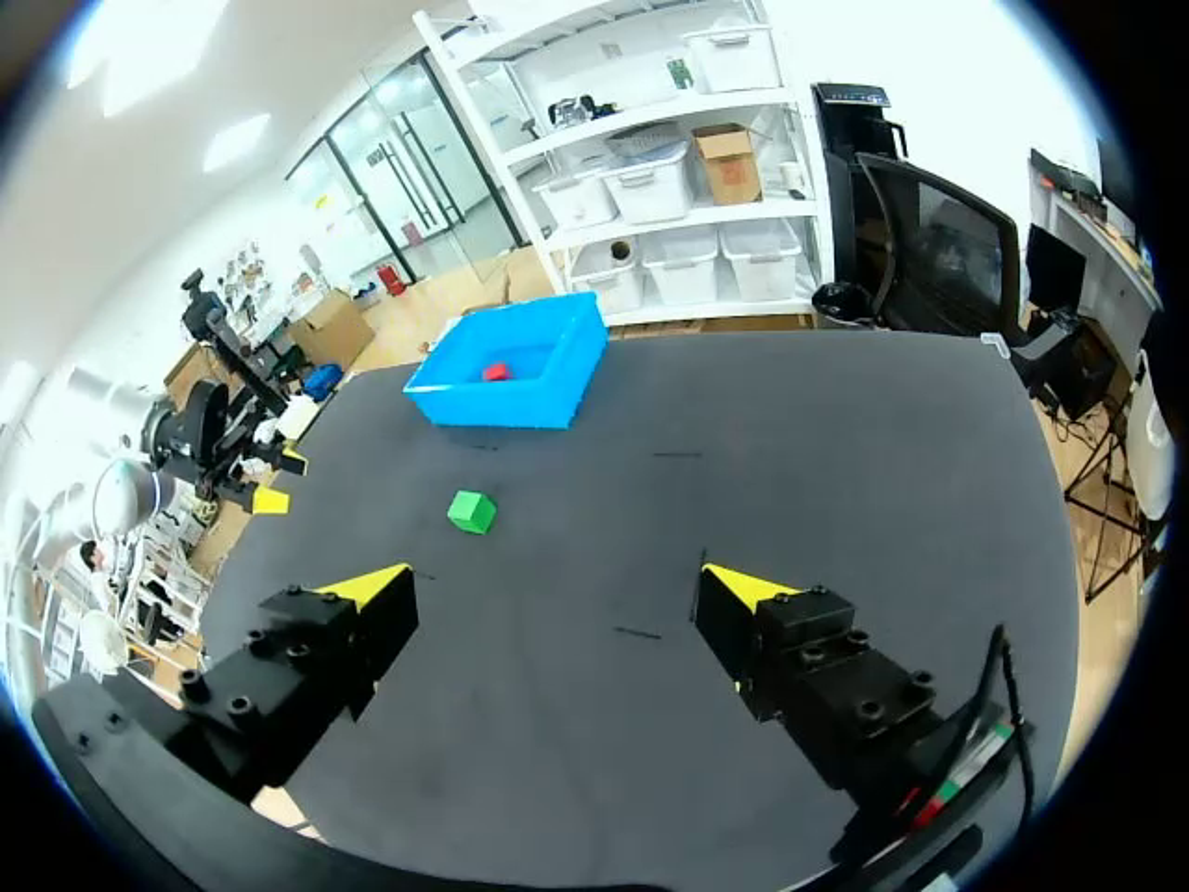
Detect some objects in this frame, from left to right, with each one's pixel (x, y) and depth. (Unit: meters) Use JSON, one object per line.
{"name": "brown cardboard box", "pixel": [335, 331], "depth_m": 2.905}
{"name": "green cube", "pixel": [470, 511], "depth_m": 0.352}
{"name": "blue plastic bin", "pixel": [552, 348], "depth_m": 0.536}
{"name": "white plastic storage box", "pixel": [576, 199], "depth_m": 1.307}
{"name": "white plastic storage box", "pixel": [617, 285], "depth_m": 1.532}
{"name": "white plastic storage box", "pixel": [653, 186], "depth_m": 1.094}
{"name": "white plastic storage box", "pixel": [680, 262], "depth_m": 1.355}
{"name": "white storage shelf", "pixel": [703, 212], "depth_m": 1.143}
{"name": "brown cardboard box", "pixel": [727, 153], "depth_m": 0.933}
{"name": "white plastic storage box", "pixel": [768, 261], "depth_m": 1.215}
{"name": "black trash can", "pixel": [836, 305], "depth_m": 1.127}

